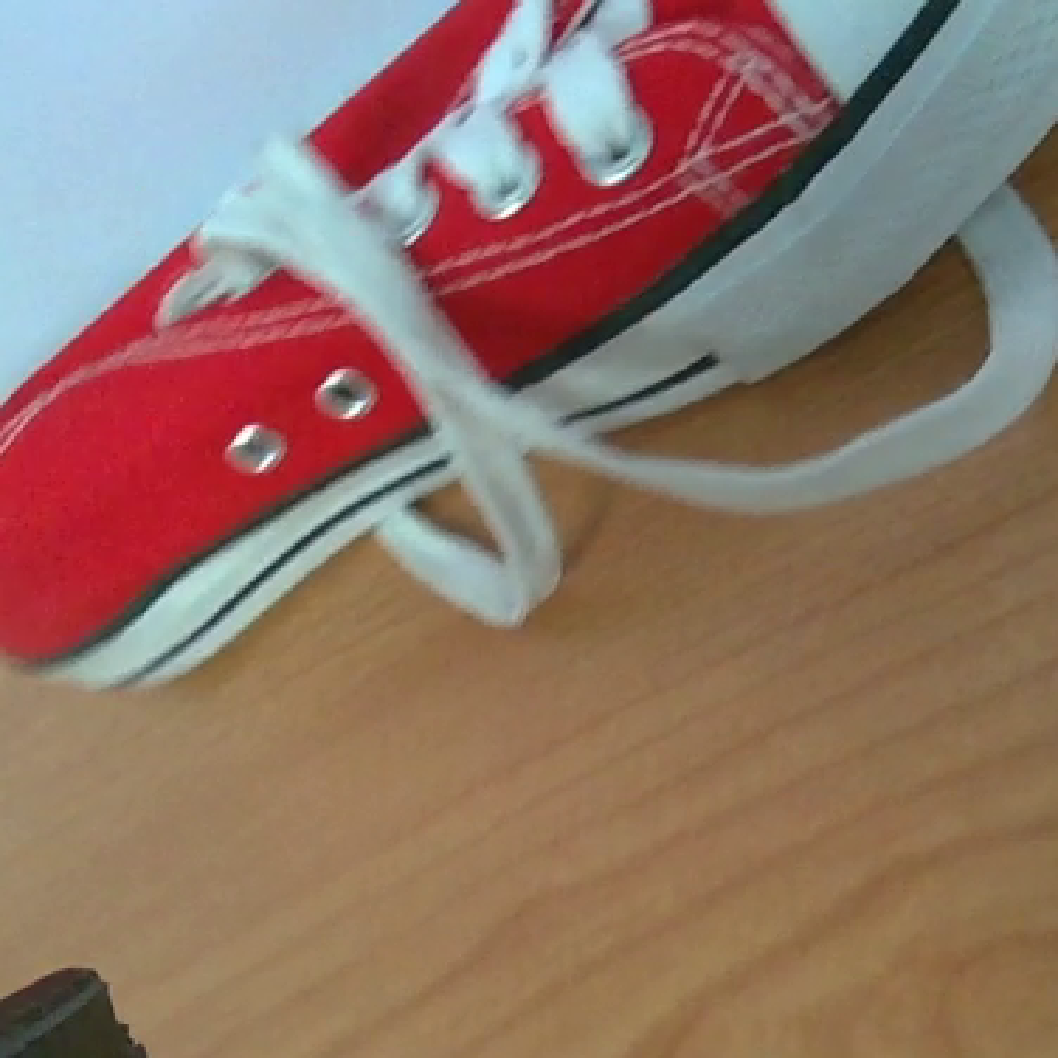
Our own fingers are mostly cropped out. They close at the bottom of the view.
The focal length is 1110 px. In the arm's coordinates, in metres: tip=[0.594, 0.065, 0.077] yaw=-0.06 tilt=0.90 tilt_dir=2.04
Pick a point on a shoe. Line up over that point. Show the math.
Shoe: pixel (631, 184)
Where the gripper would land: (900, 1013)
Error right in the picture ≈ -0.010 m
Error up in the picture ≈ 0.099 m
Picture right, in the arm's axes = (cos(yaw), sin(yaw)) = (cos(-0.06), sin(-0.06)) = (0.998, -0.060)
Picture up, in the arm's axes = (-sin(yaw), cos(yaw)) = (0.060, 0.998)
Move = error right × picture right + error up × picture up = -0.010 × (0.998, -0.060) + 0.099 × (0.060, 0.998) = (-0.004, 0.099) m
New position = tip + move = (0.594, 0.065) + (-0.004, 0.099) = (0.590, 0.164) m
Distance to move = √((-0.004)² + 0.099²) = 0.099 m
Already lined up (within 0.02 m)? 0.099 ≥ 0.02, so no
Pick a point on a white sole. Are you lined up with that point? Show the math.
White sole: pixel (882, 206)
Where the gripper would land: (900, 1013)
Error right in the picture ≈ 0.015 m
Error up in the picture ≈ 0.097 m
Picture right, in the arm's axes = (cos(yaw), sin(yaw)) = (cos(-0.06), sin(-0.06)) = (0.998, -0.060)
Picture up, in the arm's axes = (-sin(yaw), cos(yaw)) = (0.060, 0.998)
Move = error right × picture right + error up × picture up = 0.015 × (0.998, -0.060) + 0.097 × (0.060, 0.998) = (0.021, 0.096) m
New position = tip + move = (0.594, 0.065) + (0.021, 0.096) = (0.615, 0.161) m
Distance to move = √(0.021² + 0.096²) = 0.098 m
Lined up (within 0.02 m)? 0.098 ≥ 0.02, so no
